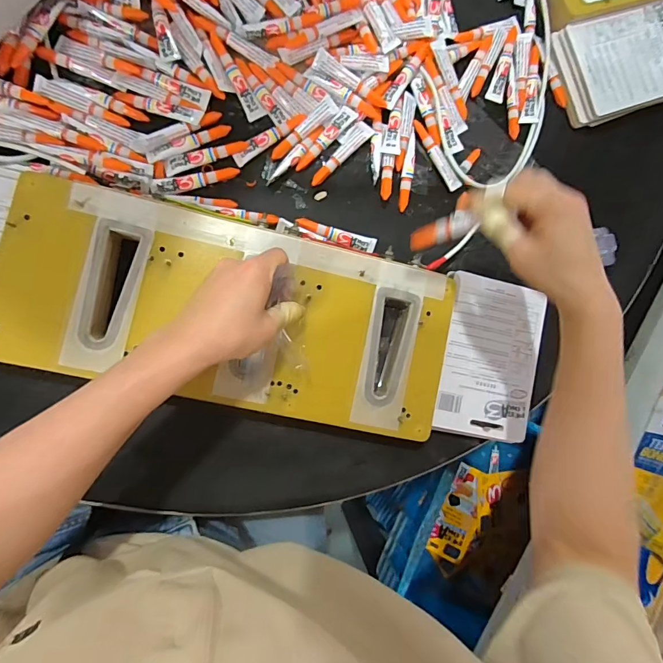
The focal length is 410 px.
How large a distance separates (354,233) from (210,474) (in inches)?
11.18

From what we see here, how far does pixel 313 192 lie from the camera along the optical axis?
0.434 meters

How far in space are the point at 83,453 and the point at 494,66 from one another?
1.795 feet

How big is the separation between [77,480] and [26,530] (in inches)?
1.32

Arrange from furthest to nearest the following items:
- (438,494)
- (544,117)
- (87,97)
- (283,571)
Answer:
(438,494), (544,117), (87,97), (283,571)

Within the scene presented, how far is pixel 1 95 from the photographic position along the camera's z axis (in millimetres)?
372

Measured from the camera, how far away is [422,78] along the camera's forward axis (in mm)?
444

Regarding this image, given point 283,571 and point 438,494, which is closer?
point 283,571

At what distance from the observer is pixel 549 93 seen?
478mm

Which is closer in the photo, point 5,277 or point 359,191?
point 5,277

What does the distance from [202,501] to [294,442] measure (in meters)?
0.106

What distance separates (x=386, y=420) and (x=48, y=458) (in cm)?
26.7

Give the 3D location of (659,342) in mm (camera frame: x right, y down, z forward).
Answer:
(400, 13, 496)

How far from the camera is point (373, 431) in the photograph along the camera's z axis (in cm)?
39.8

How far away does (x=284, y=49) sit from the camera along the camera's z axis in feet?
1.364

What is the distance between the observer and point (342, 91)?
1.375 feet

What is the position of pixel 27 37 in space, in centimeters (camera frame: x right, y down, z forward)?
(-27.5, -26.6, 37.1)

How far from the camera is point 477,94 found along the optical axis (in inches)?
18.09

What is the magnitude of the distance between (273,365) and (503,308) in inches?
9.85

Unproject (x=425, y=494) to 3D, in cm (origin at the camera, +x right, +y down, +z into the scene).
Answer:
(15.7, 27.1, 69.7)

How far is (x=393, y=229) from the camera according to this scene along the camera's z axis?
44.3 centimetres

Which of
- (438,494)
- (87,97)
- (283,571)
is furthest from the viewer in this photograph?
(438,494)

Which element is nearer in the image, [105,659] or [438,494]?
[105,659]
